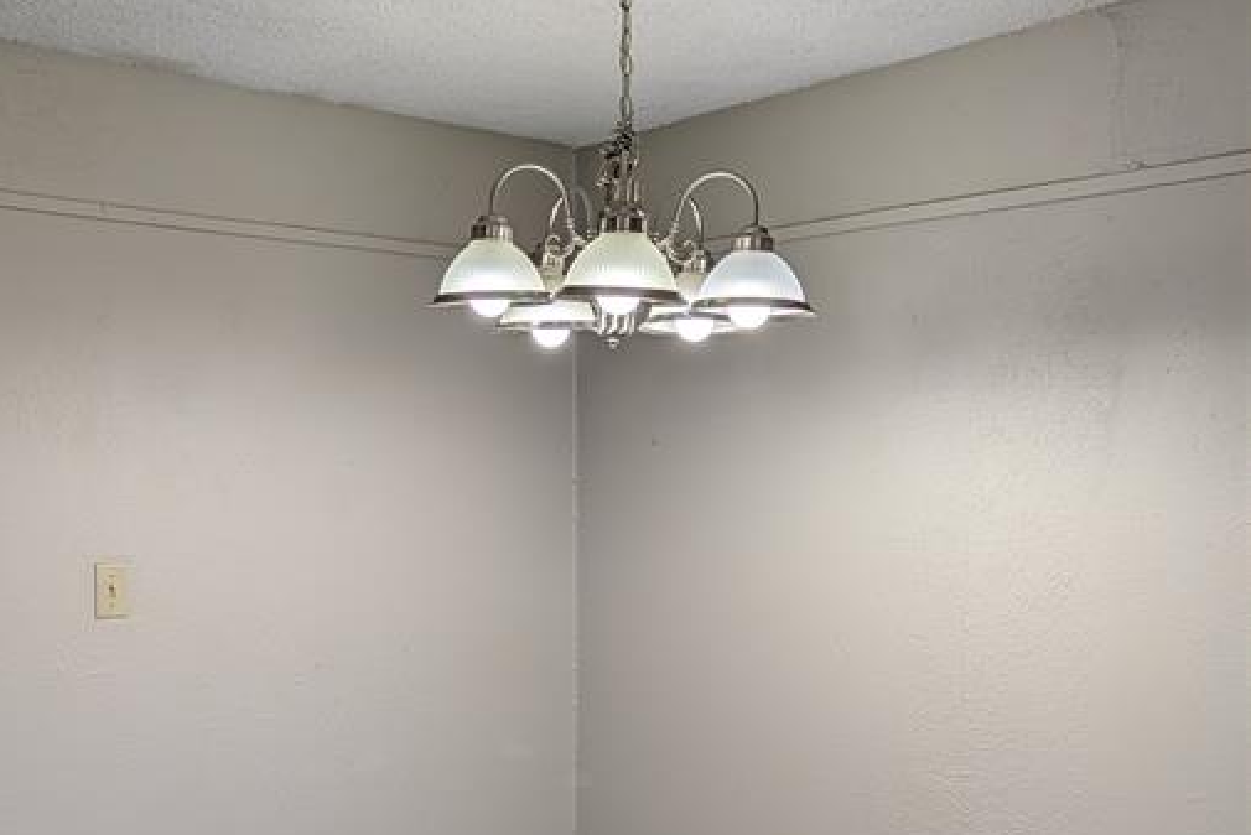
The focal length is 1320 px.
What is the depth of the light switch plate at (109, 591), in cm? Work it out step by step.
Opposite edges: (111, 562), (111, 621)
Physical size ≈ 12.2 cm
Size in pixels = 621 − 562 = 59 px
Depth = focal length × physical size / size in pixels = 1320 × 12.2 / 59 = 272.9 cm
